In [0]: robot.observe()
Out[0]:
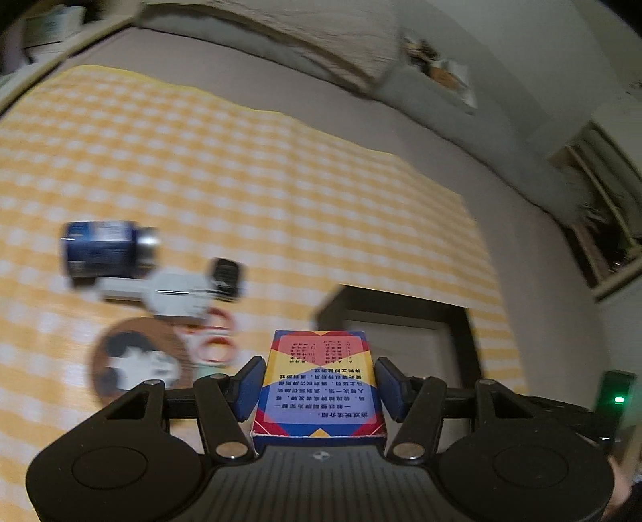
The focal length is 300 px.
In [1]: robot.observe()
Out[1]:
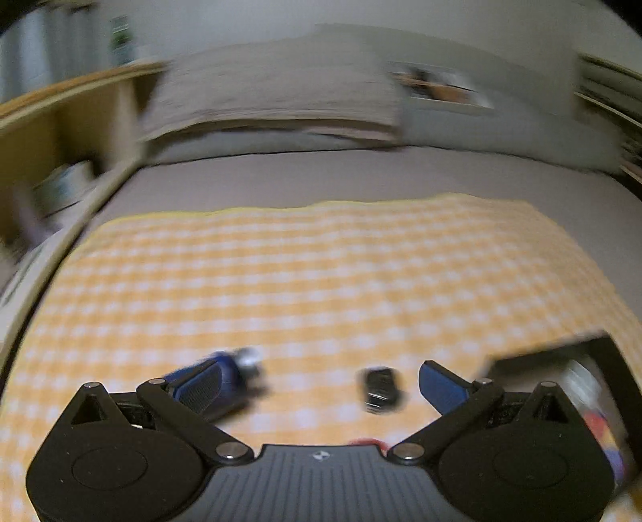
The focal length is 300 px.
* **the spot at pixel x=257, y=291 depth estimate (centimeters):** 37.6
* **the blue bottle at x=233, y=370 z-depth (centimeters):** 23.5
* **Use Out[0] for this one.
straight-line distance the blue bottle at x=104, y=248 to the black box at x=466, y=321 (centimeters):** 41.6
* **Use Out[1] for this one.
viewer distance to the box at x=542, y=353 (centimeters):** 23.0
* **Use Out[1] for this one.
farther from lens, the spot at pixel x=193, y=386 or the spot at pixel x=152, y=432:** spot at pixel x=193, y=386
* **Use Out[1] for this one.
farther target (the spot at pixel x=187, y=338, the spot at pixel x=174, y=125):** spot at pixel x=174, y=125
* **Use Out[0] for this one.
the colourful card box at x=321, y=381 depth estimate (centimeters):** 12.0
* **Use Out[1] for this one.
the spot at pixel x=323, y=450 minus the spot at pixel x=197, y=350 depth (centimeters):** -23.9
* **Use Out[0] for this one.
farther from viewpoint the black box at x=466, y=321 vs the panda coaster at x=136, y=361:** black box
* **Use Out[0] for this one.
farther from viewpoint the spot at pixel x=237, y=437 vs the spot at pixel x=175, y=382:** spot at pixel x=175, y=382
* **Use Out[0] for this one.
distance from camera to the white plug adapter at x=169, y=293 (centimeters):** 24.8
